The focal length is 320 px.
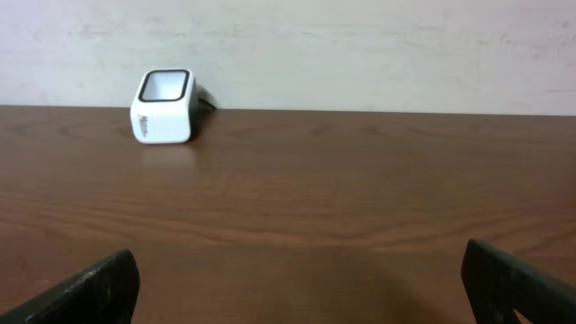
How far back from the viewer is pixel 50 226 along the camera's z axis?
35.1 centimetres

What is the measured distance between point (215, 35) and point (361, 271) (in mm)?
452

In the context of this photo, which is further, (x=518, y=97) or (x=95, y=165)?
(x=518, y=97)

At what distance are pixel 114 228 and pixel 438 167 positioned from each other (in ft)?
1.333

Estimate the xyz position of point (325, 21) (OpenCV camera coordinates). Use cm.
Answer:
(6.2, -23.1, 51.8)

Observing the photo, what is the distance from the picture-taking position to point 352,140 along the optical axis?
498 mm

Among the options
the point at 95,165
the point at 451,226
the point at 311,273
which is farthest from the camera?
the point at 95,165

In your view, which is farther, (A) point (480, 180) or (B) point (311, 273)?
(A) point (480, 180)

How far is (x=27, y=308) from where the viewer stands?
0.062 meters

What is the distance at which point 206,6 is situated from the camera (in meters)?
0.523

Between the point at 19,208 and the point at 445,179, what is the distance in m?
0.522

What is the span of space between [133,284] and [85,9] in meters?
0.618

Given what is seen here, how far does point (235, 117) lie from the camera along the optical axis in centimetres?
58.5

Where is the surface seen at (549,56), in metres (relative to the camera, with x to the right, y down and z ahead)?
(0.438, -0.176, 0.517)

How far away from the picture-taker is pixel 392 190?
15.23 inches

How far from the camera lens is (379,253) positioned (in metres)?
0.304

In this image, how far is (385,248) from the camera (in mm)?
309

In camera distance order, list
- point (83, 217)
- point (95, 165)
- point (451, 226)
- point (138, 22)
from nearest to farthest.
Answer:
point (451, 226)
point (83, 217)
point (95, 165)
point (138, 22)

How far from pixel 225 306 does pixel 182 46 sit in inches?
18.17

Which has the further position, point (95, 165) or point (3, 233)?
point (95, 165)

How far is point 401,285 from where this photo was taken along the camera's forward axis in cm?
27.4

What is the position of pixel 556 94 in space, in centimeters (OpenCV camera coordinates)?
(47.7, -11.9, 55.0)

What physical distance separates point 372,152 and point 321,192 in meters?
0.126
